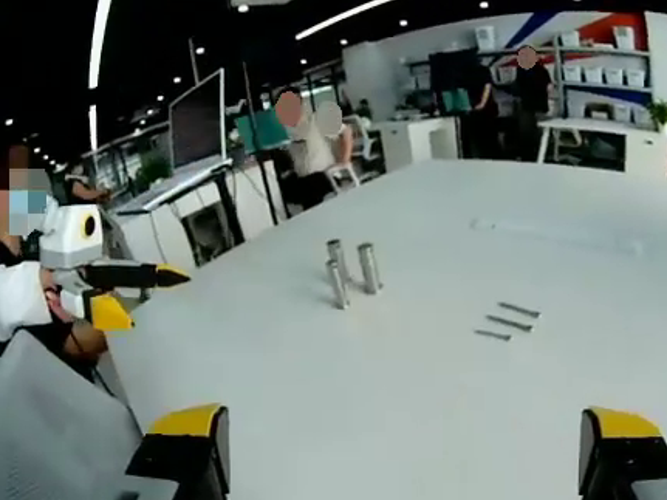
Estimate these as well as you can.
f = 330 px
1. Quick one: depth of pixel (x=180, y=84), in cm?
Maybe 443.0cm.
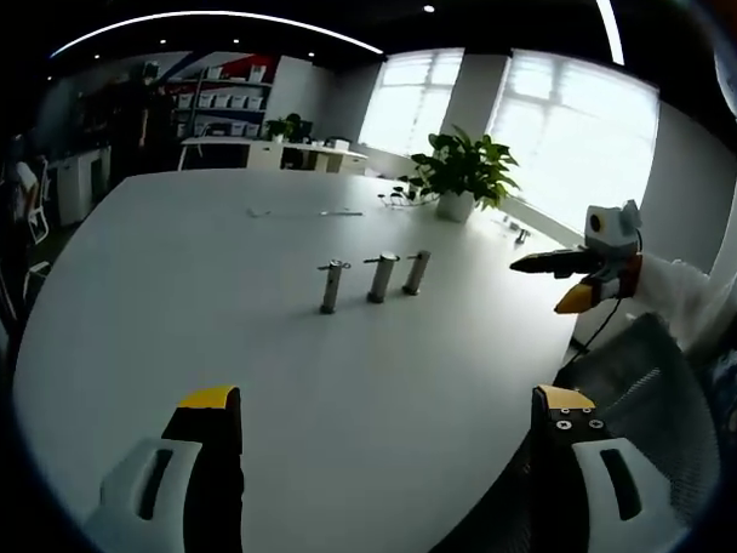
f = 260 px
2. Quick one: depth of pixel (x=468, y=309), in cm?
Maybe 37.5cm.
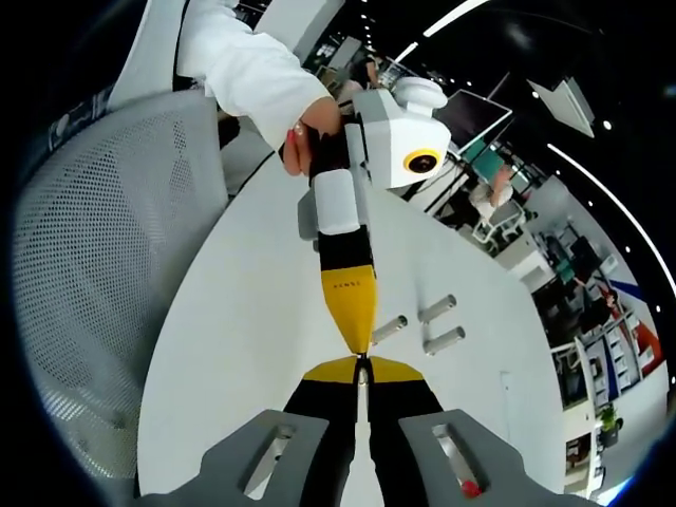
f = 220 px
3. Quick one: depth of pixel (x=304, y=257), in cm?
Maybe 29.3cm.
